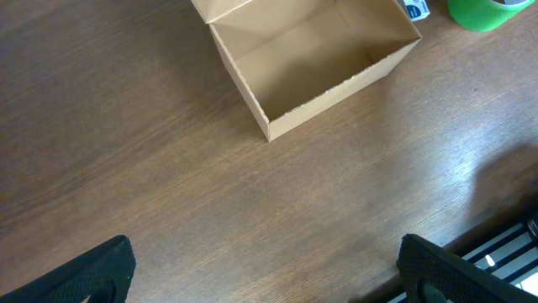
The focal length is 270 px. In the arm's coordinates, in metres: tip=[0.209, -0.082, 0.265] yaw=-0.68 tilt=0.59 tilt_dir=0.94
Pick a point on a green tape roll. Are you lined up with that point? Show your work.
Green tape roll: pixel (481, 15)
Spot straight below the gripper: (275, 204)
Offset right in the picture ≈ 0.277 m
Offset up in the picture ≈ 0.255 m
Picture right, in the arm's axes = (cos(yaw), sin(yaw)) = (cos(-0.68), sin(-0.68)) = (0.778, -0.629)
Picture up, in the arm's axes = (-sin(yaw), cos(yaw)) = (0.629, 0.778)
Move = offset right * picture right + offset up * picture up = 0.277 * (0.778, -0.629) + 0.255 * (0.629, 0.778) = (0.376, 0.024) m
Goal = tip + move = (0.209, -0.082) + (0.376, 0.024) = (0.585, -0.058) m
Length of the move = sqrt(0.376^2 + 0.024^2) = 0.377 m
Lined up (within 0.02 m)? 0.377 >= 0.02, so no
